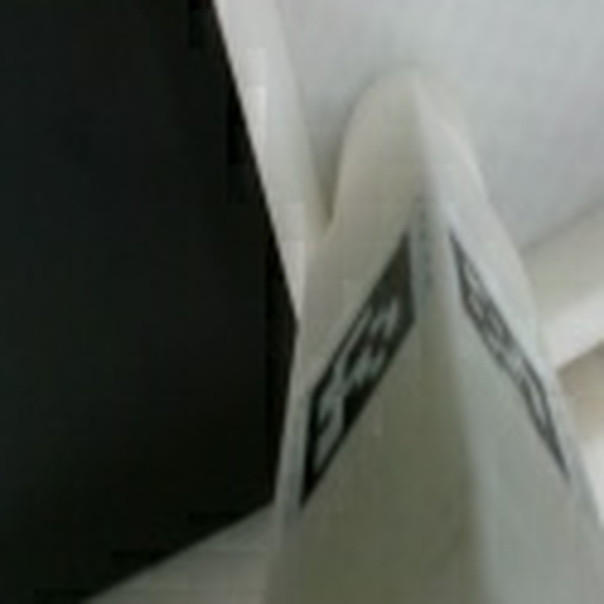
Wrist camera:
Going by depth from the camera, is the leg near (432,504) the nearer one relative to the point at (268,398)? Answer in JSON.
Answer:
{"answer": true}
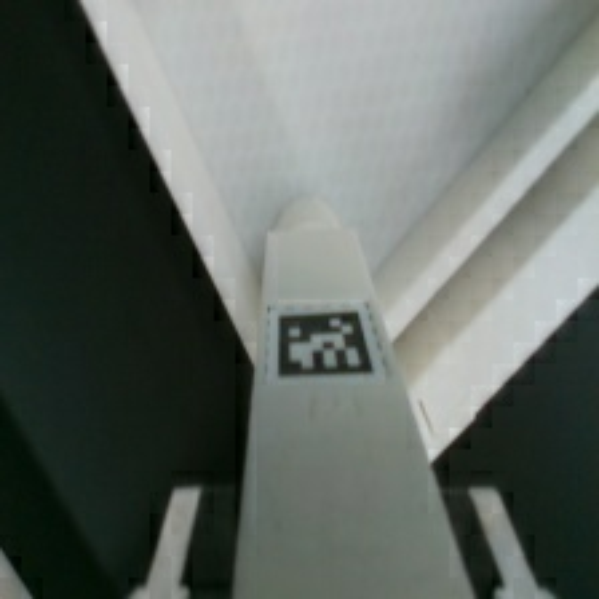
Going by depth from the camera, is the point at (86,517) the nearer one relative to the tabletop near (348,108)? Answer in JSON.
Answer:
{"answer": false}
